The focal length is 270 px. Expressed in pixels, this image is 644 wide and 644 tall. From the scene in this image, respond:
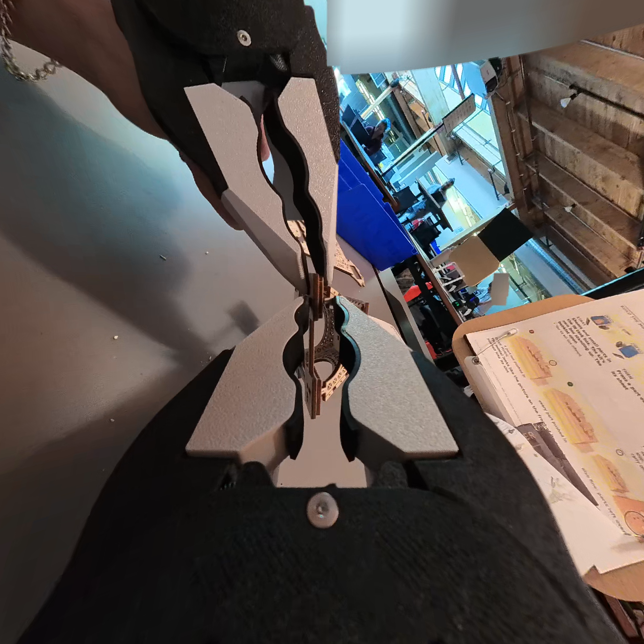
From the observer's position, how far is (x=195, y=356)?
0.167 meters

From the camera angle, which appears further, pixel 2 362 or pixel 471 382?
pixel 471 382

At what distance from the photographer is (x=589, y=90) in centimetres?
362.4

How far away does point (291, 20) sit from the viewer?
124 mm

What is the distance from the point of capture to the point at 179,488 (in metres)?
0.056

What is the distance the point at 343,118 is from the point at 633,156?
13.185 ft

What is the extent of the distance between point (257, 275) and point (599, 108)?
5.861 metres

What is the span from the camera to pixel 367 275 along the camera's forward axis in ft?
1.950

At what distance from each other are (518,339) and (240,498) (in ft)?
1.582

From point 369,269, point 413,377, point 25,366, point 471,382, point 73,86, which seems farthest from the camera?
point 369,269

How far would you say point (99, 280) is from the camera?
0.474 ft

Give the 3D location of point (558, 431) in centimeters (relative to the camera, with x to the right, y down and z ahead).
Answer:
(30.1, 14.0, 34.4)

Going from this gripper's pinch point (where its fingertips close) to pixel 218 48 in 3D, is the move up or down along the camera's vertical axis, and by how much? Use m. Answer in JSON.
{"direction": "up", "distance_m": 0.099}

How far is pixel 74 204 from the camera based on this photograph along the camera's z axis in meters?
0.156

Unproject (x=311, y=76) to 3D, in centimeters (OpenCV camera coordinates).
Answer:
(-0.5, -12.3, 13.5)

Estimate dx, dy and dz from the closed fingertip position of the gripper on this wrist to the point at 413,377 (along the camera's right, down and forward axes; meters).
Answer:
(0.028, 0.032, -0.069)

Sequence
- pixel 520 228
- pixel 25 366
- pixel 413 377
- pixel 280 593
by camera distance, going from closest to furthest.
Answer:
pixel 280 593 < pixel 413 377 < pixel 25 366 < pixel 520 228

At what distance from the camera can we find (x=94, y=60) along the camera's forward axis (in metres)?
0.130

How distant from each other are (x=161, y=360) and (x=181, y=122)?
114 millimetres

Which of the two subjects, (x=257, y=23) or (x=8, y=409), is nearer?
(x=8, y=409)

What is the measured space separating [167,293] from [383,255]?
0.568m

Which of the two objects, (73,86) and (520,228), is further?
(520,228)

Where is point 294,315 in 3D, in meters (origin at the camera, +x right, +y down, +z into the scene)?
(-0.011, -0.003, 0.114)

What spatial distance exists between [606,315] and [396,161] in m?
4.696

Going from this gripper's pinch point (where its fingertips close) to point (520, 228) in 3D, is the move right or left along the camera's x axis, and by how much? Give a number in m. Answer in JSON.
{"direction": "right", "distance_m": 1.218}

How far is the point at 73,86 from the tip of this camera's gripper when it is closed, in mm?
249

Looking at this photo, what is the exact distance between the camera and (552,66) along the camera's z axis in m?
3.874
